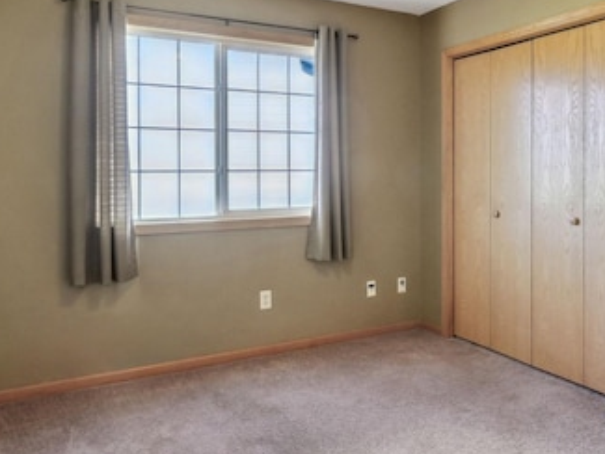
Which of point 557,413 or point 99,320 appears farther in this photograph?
point 99,320

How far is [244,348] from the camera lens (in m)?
4.03

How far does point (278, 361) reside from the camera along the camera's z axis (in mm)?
3946

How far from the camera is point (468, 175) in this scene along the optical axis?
402cm

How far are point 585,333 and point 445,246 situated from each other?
1273 millimetres

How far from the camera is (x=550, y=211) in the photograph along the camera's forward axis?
3352 millimetres

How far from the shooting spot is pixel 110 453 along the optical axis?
282 cm

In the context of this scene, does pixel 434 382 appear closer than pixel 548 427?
No

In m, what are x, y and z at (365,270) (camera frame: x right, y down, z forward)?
(0.48, 0.31, 4.35)

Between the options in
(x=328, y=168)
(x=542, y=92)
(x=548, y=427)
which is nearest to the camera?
(x=548, y=427)

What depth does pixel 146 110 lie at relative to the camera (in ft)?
12.1

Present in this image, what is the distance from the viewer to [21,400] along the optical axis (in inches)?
137

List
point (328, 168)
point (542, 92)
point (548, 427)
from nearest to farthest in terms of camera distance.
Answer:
1. point (548, 427)
2. point (542, 92)
3. point (328, 168)

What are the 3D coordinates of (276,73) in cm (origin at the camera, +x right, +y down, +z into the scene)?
(-17, -107, 402)

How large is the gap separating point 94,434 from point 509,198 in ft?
8.64

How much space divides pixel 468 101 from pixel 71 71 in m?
2.50

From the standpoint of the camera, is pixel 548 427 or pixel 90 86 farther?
pixel 90 86

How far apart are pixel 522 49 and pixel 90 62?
8.40 feet

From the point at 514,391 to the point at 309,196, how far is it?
1.88 metres

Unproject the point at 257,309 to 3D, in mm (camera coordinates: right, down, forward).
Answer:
(-275, 533, 4044)

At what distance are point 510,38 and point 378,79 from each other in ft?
3.56

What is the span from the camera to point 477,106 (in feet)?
12.7

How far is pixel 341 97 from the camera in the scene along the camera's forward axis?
4013mm
